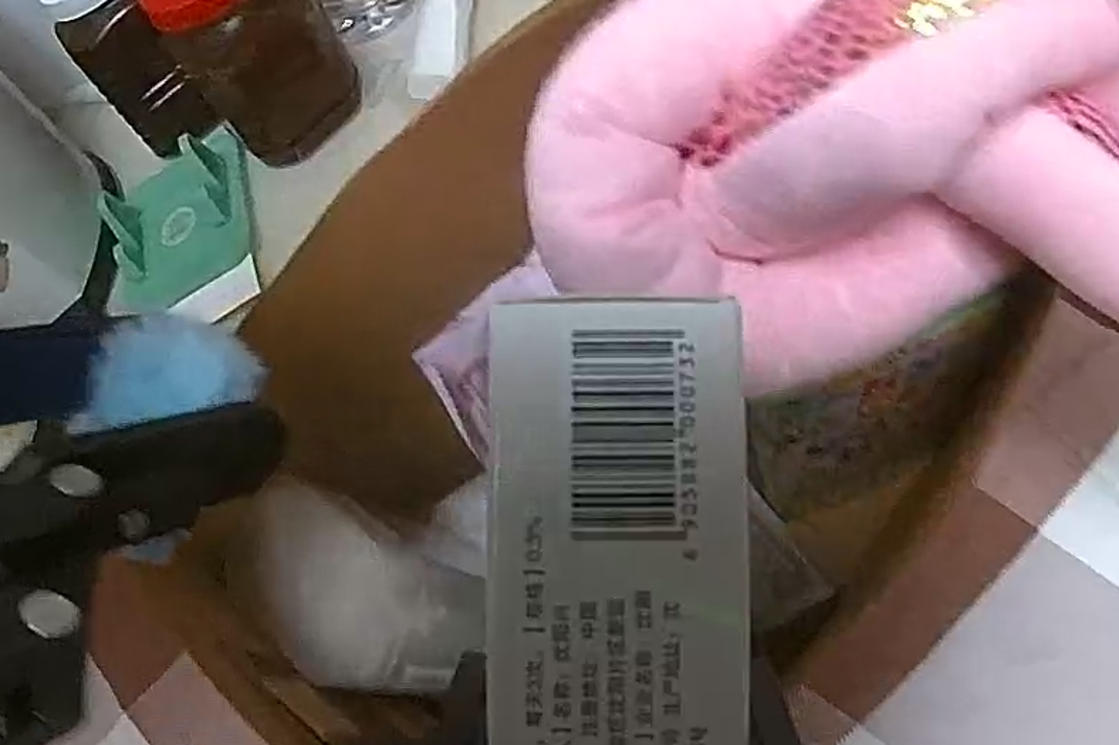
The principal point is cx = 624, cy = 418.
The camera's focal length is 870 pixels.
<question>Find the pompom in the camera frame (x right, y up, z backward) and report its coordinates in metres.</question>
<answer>(-0.094, 0.015, -0.163)</answer>
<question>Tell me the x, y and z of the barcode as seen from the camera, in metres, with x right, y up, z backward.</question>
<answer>(0.002, 0.001, -0.109)</answer>
